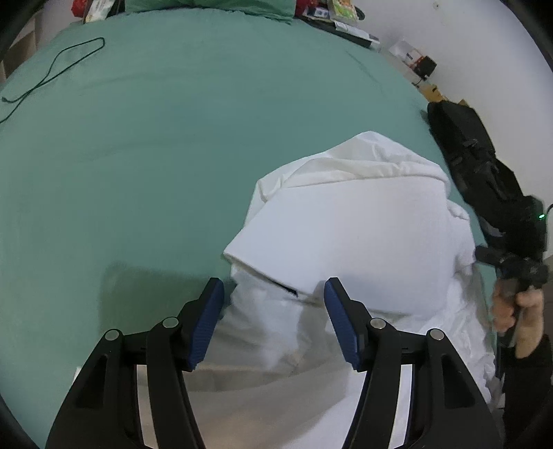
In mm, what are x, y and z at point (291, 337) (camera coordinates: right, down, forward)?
(11, 68, 120)

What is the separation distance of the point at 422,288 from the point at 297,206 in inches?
4.78

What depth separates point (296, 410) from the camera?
101 mm

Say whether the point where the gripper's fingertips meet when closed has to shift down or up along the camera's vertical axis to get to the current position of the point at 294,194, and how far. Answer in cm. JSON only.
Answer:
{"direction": "up", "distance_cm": 5.8}

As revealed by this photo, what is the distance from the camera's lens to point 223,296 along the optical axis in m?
0.11

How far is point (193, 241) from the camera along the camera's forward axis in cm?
12.7

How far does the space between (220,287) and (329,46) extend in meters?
0.66

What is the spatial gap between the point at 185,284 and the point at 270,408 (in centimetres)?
9.6

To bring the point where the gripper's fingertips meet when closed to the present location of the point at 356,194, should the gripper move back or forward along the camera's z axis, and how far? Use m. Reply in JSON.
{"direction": "forward", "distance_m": 0.024}

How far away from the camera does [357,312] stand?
0.277 feet

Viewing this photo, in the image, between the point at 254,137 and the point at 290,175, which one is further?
the point at 254,137

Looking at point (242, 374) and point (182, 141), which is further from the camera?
point (182, 141)

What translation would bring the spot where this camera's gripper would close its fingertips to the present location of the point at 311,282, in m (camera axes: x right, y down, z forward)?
(0.024, 0.000, 0.001)

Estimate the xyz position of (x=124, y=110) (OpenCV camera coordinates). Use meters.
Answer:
(-0.146, -0.115, 0.148)

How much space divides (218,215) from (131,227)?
6.0 cm

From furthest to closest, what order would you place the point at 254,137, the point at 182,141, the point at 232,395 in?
the point at 254,137 > the point at 182,141 > the point at 232,395

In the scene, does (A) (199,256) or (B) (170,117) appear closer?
(A) (199,256)

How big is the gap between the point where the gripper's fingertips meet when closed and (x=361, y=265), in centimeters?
6.3

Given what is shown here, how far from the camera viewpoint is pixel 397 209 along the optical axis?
15.2cm

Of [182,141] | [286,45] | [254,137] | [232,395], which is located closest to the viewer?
[232,395]

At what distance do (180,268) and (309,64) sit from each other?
0.39 meters

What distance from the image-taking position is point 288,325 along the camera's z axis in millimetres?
122

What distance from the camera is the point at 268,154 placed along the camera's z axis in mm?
175

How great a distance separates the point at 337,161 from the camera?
0.16 m

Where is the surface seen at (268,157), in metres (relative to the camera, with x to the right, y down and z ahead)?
(-0.005, -0.059, 0.174)

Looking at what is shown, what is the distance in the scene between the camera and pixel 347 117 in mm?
249

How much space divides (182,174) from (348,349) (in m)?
0.15
